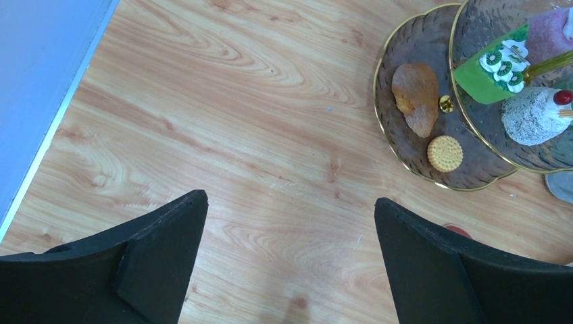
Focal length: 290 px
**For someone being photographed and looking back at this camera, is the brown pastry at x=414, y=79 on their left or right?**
left

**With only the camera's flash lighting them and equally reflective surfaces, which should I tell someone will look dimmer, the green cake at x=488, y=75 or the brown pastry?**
the brown pastry

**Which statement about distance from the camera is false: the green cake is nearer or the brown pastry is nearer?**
the brown pastry is nearer

